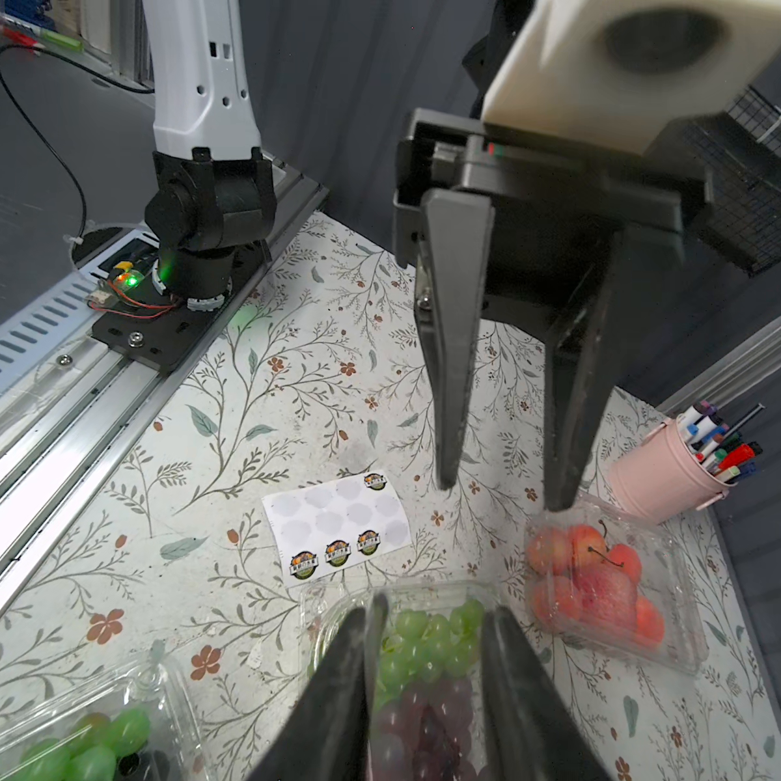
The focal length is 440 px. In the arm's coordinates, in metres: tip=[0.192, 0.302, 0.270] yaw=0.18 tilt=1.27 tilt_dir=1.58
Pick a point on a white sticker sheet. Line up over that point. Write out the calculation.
White sticker sheet: at (335, 528)
Where the gripper would land: (219, 757)
Offset right in the image ≈ 0.043 m
Offset up in the image ≈ 0.143 m
Image right, in the arm's axes = (cos(yaw), sin(yaw)) = (cos(0.18), sin(0.18)) = (0.984, 0.179)
Image up, in the arm's axes = (-sin(yaw), cos(yaw)) = (-0.179, 0.984)
Move = offset right × image right + offset up × image up = 0.043 × (0.984, 0.179) + 0.143 × (-0.179, 0.984) = (0.017, 0.148) m
New position = tip + move = (0.192, 0.302) + (0.017, 0.148) = (0.209, 0.450) m
Distance to move = √(0.017² + 0.148²) = 0.149 m
Already lined up (within 0.02 m)? 0.149 ≥ 0.02, so no
